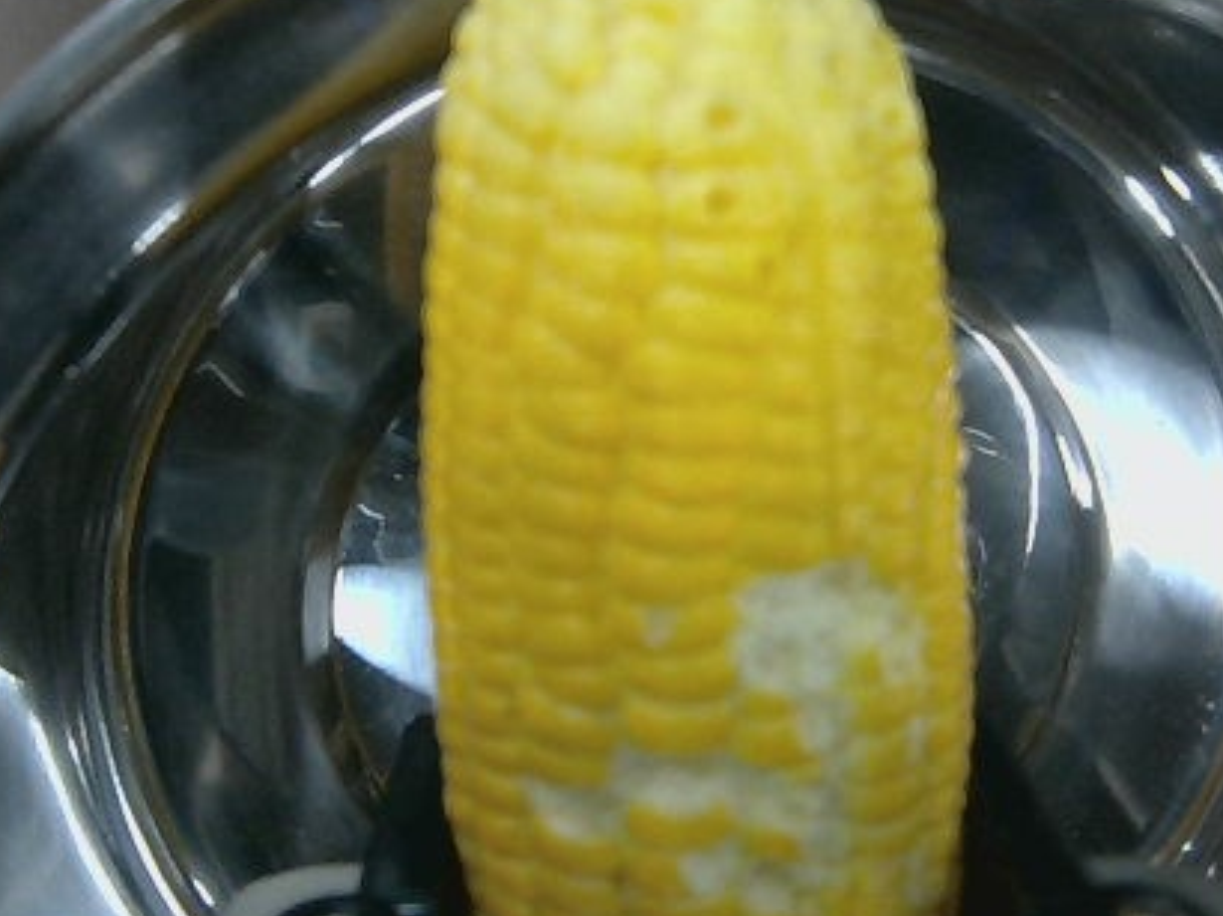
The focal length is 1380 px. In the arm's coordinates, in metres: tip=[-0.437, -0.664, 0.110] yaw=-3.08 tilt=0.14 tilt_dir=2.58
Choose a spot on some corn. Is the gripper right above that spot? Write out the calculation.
Corn: pixel (690, 416)
Spot straight below the gripper: (588, 486)
Error right in the image ≈ -0.010 m (measured in the arm's xy plane; from this camera angle, the point appears right of the landing spot)
Error up in the image ≈ 0.059 m
Image right, in the arm's axes = (cos(yaw), sin(yaw)) = (cos(-3.08), sin(-3.08)) = (-0.998, -0.062)
Image up, in the arm's axes = (-sin(yaw), cos(yaw)) = (0.062, -0.998)
Move = error right × image right + error up × image up = -0.010 × (-0.998, -0.062) + 0.059 × (0.062, -0.998) = (0.014, -0.058) m
Target = tip + move = (-0.437, -0.664) + (0.014, -0.058) = (-0.423, -0.722) m
Distance to move = √(0.014² + (-0.058)²) = 0.060 m
Lined up (within 0.02 m)? 0.060 ≥ 0.02, so no
